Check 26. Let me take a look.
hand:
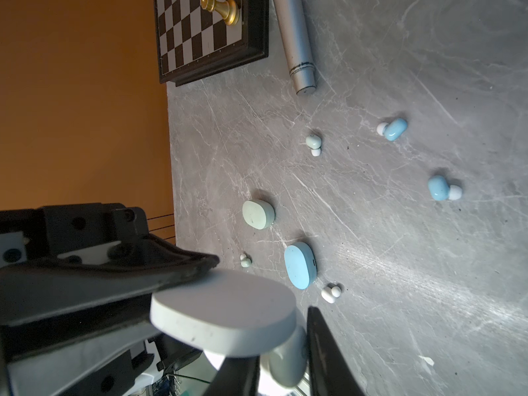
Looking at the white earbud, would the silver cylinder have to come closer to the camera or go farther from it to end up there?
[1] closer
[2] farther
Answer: [1] closer
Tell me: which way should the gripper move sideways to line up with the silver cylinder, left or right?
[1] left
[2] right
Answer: [2] right
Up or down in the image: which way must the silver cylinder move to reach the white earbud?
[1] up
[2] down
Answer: [2] down
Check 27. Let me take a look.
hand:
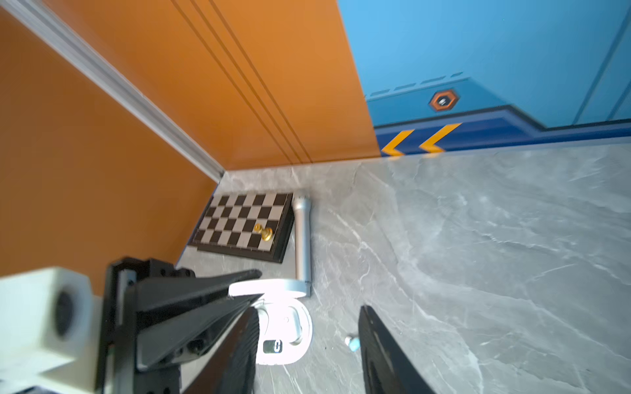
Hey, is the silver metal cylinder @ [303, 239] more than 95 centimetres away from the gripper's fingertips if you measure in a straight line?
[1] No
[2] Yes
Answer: [1] No
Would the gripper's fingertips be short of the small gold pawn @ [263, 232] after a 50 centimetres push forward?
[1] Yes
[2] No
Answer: [2] No
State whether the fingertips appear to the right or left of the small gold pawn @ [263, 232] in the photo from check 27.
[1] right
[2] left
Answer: [1] right
